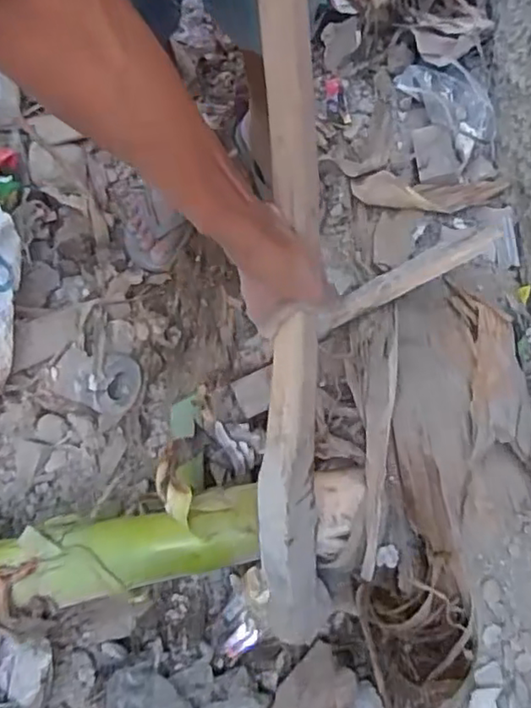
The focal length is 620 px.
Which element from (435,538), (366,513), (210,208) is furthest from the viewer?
(366,513)

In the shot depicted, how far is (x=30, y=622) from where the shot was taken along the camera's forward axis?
0.59 metres

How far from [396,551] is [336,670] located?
16.4 cm

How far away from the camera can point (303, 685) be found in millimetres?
706

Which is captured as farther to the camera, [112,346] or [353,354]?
[112,346]

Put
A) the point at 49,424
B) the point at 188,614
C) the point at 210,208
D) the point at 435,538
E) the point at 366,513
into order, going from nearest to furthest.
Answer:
the point at 210,208 → the point at 435,538 → the point at 366,513 → the point at 188,614 → the point at 49,424

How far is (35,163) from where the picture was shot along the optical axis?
1000 mm

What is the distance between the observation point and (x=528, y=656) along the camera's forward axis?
52.8cm

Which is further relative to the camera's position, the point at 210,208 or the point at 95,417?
the point at 95,417

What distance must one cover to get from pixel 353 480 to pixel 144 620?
301 millimetres

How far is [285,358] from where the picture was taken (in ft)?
1.77

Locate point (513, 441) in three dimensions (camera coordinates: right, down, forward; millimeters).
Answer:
(255, 89, 620)

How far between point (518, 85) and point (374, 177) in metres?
0.26

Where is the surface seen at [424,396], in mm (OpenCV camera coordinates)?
(188, 49, 715)

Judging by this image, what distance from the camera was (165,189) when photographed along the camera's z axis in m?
0.42

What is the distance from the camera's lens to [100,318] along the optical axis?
35.56 inches

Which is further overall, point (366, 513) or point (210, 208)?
point (366, 513)

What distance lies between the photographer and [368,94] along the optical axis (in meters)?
1.04

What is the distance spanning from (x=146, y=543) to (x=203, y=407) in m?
0.27

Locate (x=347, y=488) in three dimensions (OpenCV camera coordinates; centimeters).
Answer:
(9.2, 14.6, 67.6)

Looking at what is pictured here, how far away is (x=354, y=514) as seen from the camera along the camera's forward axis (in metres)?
0.66

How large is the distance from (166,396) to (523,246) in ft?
1.84

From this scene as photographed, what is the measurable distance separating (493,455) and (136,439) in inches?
19.35
